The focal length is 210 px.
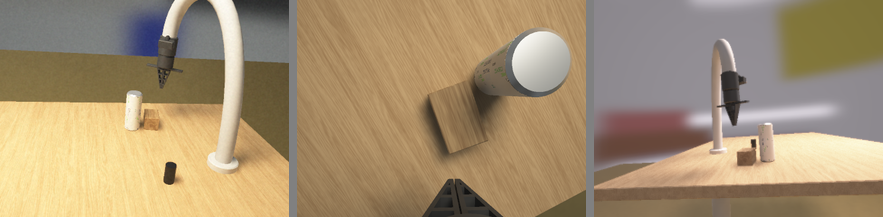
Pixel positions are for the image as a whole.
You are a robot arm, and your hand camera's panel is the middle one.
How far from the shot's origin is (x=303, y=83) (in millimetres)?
285

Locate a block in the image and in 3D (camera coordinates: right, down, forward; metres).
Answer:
(458,117), at (0.020, 0.011, 0.248)

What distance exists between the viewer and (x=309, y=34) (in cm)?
28.1

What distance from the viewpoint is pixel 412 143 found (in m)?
0.296

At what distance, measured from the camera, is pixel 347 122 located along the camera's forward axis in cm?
29.1

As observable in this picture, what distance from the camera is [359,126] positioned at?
292 mm

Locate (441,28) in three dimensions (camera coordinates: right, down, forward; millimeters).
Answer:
(-1, -108, 286)

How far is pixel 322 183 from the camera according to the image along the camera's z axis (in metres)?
0.296

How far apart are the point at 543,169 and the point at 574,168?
0.047m

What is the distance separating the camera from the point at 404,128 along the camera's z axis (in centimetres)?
29.4

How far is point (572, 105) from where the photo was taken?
30.0 cm

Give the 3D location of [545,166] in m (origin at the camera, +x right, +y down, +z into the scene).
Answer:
(0.156, 0.088, 0.306)

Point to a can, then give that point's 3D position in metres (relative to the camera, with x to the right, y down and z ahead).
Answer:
(526,65), at (0.064, -0.032, 0.159)

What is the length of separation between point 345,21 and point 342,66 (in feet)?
0.190

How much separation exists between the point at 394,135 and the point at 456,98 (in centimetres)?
11.1
